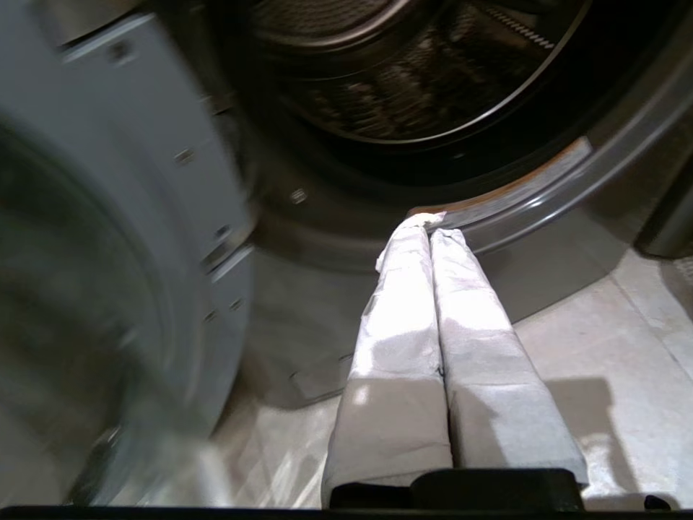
By what amount is the surface at (555, 233) deeper than the surface at (664, 131)? A rough figure will do. 8 centimetres
I want to know how far the surface at (266, 448) is from the camera. A rough figure will do. 73 centimetres
Looking at this photo, what's the depth of the surface at (689, 482)? A rough figure will do. 60 centimetres
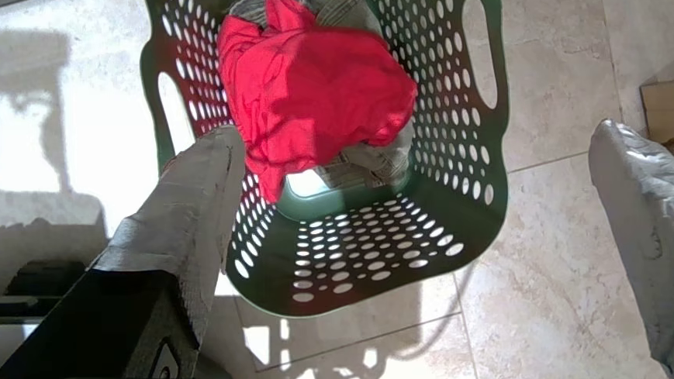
I want to know how far the laundry basket seen at (475, 187) is from the camera. A rough figure will do. 54 centimetres
Looking at this photo, what's the depth of the pink garment seen at (312, 91)? A rough figure will do. 57 centimetres
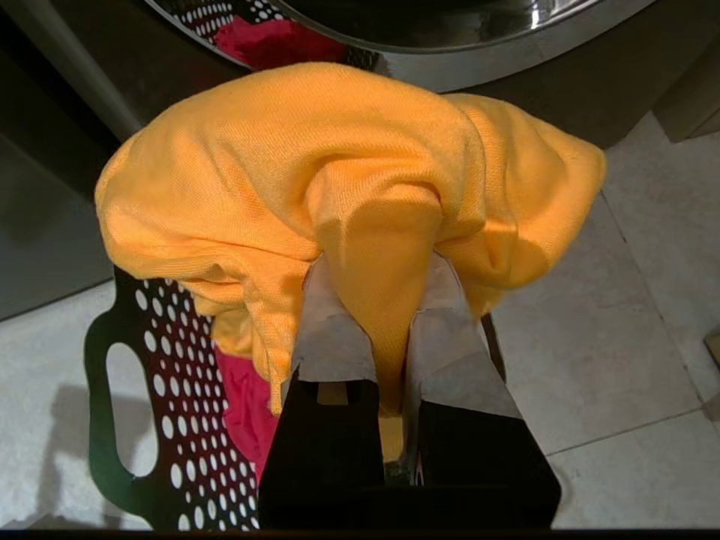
I want to know how far the surface at (616, 126) is from the camera. A rough figure will do. 72 centimetres
Looking at this photo, what's the depth of the surface at (134, 447)? A rough figure will do. 63 centimetres
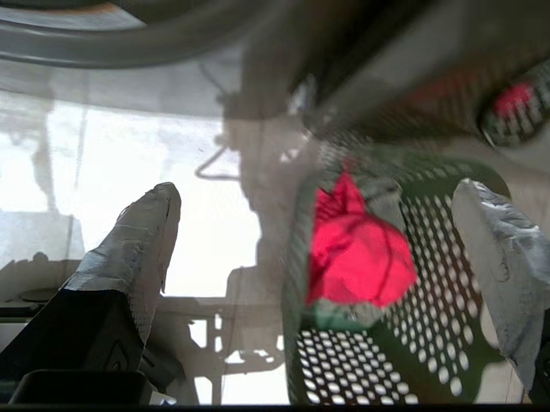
I want to know how far the surface at (291, 131) is from the camera. A rough figure will do. 75 centimetres
Looking at this photo, what's the depth of the surface at (318, 134)? A rough figure will do. 74 centimetres
